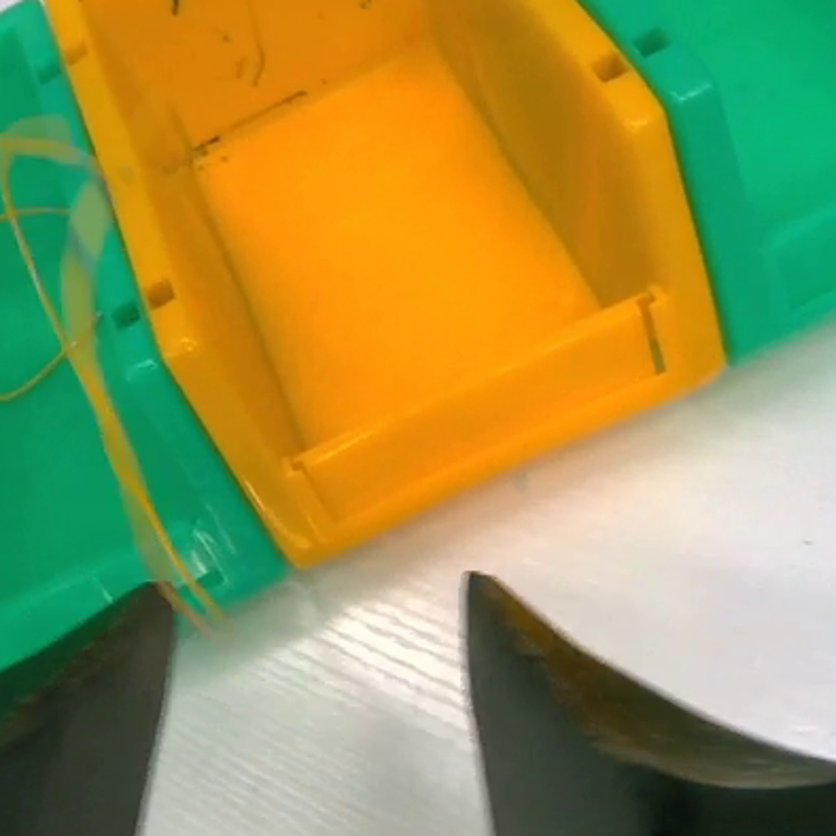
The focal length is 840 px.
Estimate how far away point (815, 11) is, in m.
0.255
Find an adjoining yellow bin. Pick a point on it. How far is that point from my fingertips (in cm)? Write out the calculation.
Where the fingertips would meet: pixel (316, 601), depth ≈ 14.9 cm
Adjoining yellow bin: pixel (410, 232), depth ≈ 27.0 cm
Forward = object depth - fingertip depth = 27.0 - 14.9 = 12.1 cm
Right of the fingertips ≈ 2.6 cm
Down from the fingertips ≈ -10.3 cm
Total distance = √(forward² + right² + down²) = √(12.1² + 2.6² + (-10.3)²) = 16.1 cm
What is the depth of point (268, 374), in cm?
25.2
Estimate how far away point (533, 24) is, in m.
0.196
